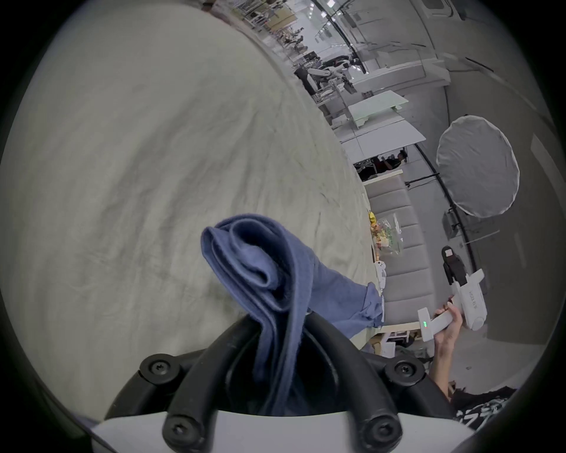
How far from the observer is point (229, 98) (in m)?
0.19

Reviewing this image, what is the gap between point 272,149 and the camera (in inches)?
9.88

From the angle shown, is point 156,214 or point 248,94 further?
point 248,94

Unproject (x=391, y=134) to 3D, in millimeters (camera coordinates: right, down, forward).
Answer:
(2055, -1770, 2438)

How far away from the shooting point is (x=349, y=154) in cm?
288.4

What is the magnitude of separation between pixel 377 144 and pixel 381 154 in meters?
0.34

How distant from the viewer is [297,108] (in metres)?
0.45

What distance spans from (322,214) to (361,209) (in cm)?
60.7

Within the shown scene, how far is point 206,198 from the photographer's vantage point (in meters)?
0.14

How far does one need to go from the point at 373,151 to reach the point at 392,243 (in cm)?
241.5

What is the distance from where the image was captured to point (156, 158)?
10.4cm

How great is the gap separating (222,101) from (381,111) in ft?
15.05

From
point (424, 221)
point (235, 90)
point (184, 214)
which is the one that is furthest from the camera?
point (424, 221)

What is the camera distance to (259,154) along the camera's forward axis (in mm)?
220

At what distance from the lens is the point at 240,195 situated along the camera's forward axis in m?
0.17

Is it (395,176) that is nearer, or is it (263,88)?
(263,88)

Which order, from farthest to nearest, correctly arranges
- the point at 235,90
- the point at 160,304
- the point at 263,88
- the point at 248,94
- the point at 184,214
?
the point at 263,88
the point at 248,94
the point at 235,90
the point at 184,214
the point at 160,304

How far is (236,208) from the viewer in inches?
6.51

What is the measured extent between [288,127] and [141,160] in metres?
0.32

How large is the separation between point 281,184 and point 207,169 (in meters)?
0.12

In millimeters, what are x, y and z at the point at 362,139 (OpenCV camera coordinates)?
(1623, -1812, 2903)

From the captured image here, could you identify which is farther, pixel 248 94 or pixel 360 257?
pixel 360 257

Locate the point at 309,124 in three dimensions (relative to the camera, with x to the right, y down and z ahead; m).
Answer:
(0.086, -0.340, 0.487)
